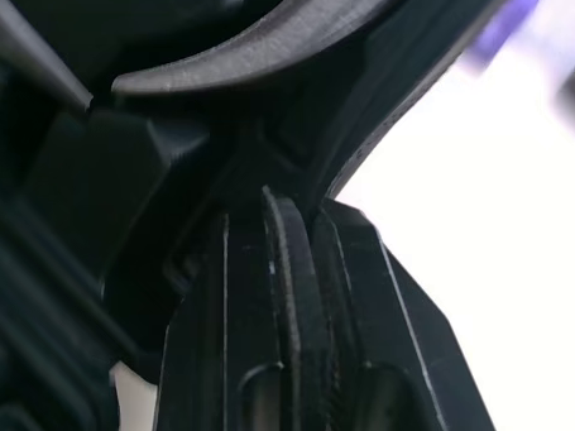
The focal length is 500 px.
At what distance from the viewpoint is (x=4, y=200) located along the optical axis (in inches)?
4.47

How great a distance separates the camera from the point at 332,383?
0.205ft

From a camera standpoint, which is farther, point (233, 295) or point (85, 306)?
point (85, 306)

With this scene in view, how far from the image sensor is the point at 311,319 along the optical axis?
6.2cm

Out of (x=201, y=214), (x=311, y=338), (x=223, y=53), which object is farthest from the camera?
(x=201, y=214)

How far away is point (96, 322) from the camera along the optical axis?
0.111 m

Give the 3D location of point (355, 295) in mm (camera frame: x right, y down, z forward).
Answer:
(9, 10, 65)

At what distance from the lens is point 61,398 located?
0.362 feet

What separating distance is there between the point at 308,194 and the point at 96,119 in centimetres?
4.5

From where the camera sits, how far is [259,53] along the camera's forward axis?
0.077 metres

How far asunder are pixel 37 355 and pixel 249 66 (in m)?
0.083

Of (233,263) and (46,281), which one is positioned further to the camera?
(46,281)

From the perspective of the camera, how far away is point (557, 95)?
1.421 ft

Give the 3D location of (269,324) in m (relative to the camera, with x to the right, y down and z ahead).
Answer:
(-0.002, 0.013, 0.061)

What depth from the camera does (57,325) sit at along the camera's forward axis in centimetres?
11.1

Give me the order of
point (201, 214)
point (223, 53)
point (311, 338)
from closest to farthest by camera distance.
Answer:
point (311, 338) < point (223, 53) < point (201, 214)

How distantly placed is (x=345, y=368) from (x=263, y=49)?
1.92 inches

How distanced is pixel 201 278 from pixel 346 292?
0.064ft

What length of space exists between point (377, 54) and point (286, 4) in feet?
0.053

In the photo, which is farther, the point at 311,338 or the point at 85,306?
the point at 85,306

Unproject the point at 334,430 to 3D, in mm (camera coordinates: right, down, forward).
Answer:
(6, 28, 64)

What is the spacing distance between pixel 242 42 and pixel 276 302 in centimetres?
4.2

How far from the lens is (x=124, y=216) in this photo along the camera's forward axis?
99 millimetres
